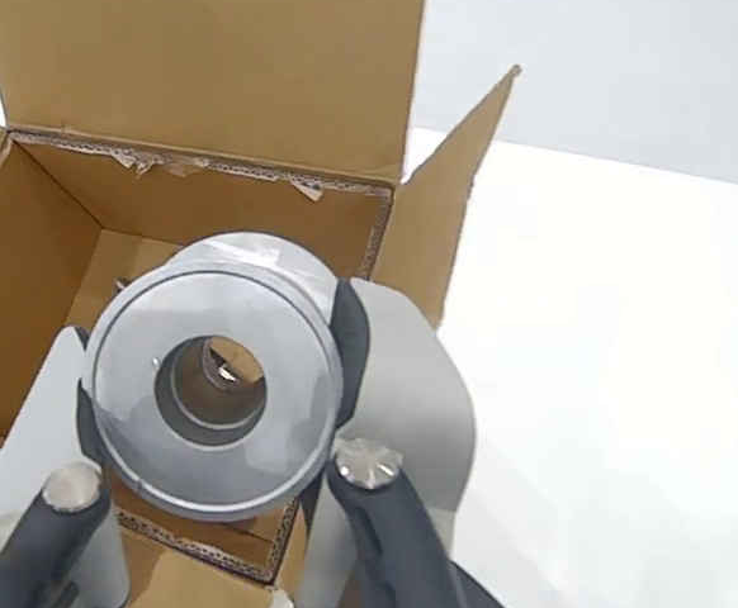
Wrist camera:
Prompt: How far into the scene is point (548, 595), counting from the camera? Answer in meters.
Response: roughly 0.436 m

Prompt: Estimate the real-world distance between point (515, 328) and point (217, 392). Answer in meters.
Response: roughly 0.403 m

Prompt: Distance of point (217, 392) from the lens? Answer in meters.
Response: roughly 0.117 m

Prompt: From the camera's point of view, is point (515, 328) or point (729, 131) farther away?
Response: point (729, 131)

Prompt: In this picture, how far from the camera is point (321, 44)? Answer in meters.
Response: roughly 0.334 m

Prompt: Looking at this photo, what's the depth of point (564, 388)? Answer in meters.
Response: roughly 0.479 m

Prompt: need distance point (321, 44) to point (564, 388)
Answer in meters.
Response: roughly 0.298 m

